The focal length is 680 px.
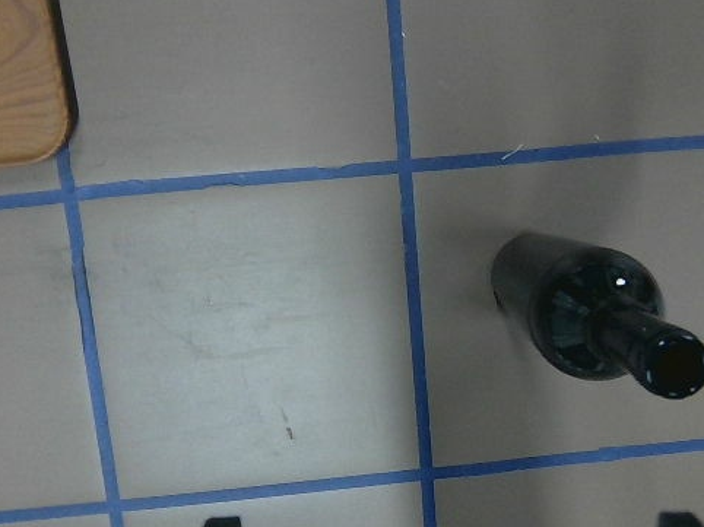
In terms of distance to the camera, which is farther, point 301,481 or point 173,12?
point 301,481

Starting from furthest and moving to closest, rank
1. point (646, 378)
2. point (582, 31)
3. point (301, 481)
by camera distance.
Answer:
point (301, 481)
point (582, 31)
point (646, 378)

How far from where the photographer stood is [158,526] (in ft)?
1.73

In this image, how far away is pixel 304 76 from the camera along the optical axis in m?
0.49

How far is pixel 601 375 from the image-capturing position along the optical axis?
1.143ft

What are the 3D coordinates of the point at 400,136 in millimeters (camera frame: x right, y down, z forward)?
(36, -92, 492)

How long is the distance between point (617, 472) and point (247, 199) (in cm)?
35.8

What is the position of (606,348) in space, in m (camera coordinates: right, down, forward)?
(0.122, 0.041, 0.316)

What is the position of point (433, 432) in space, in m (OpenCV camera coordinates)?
(0.063, 0.132, 0.519)

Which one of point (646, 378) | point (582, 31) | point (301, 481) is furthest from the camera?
point (301, 481)

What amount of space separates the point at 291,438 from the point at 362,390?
0.07 meters

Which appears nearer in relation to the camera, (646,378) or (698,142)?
(646,378)

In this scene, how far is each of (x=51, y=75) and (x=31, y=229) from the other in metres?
0.11

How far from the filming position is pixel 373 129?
49.1 centimetres

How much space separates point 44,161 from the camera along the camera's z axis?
0.49m

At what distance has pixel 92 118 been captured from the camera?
1.612 feet

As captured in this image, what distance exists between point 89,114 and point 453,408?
0.34 meters

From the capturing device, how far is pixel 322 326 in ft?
1.67

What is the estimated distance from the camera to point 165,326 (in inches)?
20.03

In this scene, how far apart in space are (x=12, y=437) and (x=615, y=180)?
1.610 ft

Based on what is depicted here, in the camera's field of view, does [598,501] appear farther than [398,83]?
Yes

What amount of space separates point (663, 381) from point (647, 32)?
314 mm

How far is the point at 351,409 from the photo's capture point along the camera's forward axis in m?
0.52
